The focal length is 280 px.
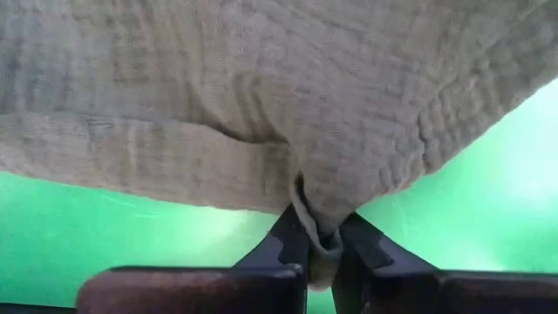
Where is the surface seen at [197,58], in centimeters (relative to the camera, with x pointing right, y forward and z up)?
(-2.8, 9.4, 3.4)

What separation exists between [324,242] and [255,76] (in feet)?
0.192

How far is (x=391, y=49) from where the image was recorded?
0.089m

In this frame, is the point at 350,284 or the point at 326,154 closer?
the point at 350,284

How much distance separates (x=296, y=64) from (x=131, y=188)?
7.6 cm

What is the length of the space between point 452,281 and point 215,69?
86mm

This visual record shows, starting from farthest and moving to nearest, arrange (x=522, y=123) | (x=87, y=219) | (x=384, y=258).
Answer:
(x=87, y=219) → (x=522, y=123) → (x=384, y=258)

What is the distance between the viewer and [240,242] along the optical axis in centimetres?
11.5

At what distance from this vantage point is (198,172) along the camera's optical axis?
0.104m

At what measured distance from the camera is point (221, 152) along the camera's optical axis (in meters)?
0.103

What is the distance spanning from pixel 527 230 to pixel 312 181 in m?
0.086

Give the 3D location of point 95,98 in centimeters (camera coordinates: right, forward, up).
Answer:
(-6.7, 10.1, 2.2)

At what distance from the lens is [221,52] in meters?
0.092

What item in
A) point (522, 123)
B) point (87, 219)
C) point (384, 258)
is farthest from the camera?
point (87, 219)

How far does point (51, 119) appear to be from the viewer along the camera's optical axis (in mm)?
99

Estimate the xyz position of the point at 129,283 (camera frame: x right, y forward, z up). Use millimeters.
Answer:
(-19, 36, -16)

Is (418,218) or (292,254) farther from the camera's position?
(418,218)

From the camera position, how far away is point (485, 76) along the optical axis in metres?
0.087

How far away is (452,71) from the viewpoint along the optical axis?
0.088 metres

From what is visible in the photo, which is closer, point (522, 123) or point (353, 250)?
point (353, 250)

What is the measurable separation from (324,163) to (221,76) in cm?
4.5

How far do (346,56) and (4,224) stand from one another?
0.501 ft

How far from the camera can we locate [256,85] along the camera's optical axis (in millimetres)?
94
